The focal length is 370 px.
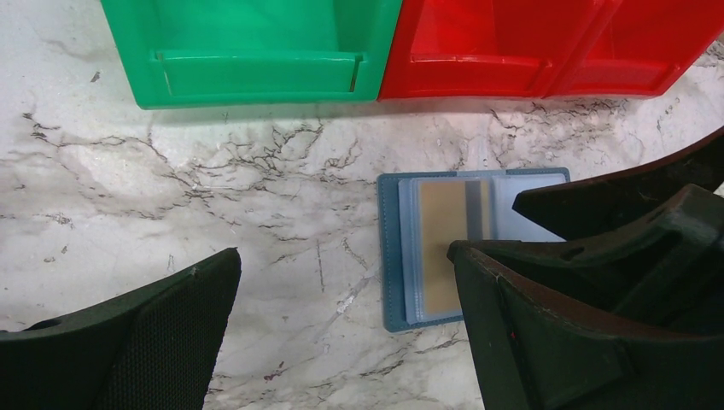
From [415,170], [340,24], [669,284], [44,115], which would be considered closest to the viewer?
[669,284]

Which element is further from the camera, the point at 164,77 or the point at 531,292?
the point at 164,77

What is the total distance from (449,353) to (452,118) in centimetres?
16.5

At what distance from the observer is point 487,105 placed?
26.9cm

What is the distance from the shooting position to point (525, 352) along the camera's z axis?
0.088 m

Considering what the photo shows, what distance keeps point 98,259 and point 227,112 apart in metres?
0.102

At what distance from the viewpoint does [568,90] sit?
24.8cm

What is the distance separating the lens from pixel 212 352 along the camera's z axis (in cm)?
12.0

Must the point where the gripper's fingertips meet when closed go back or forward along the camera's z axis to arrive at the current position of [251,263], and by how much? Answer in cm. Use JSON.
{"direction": "forward", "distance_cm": 6.6}

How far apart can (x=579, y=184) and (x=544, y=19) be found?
0.352 feet

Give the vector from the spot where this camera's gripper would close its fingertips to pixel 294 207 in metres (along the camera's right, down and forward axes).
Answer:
(-0.036, -0.020, 0.074)

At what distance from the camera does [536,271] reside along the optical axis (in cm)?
15.8

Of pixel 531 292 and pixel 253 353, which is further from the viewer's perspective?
pixel 253 353

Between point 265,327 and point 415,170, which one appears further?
point 415,170

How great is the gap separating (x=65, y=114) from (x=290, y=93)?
113mm

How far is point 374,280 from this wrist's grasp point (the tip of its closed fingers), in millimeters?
96

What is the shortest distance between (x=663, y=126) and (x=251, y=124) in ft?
1.180

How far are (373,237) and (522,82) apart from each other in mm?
137

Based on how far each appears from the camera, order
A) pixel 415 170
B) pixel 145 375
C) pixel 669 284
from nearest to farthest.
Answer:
pixel 145 375 < pixel 669 284 < pixel 415 170

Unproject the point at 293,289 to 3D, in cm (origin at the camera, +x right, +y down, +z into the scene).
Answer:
(-4.4, 4.8, 22.3)

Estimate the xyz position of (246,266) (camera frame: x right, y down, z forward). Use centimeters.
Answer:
(-6.9, 3.3, 21.4)

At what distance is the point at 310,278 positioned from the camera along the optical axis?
226 millimetres

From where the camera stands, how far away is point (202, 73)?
169 mm

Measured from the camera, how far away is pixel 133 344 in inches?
3.12

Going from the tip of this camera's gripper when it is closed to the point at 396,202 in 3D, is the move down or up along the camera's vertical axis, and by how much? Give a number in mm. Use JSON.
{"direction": "up", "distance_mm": 23}

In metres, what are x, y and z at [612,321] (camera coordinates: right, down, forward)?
(0.051, 0.023, 0.075)

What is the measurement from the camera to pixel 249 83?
0.590ft
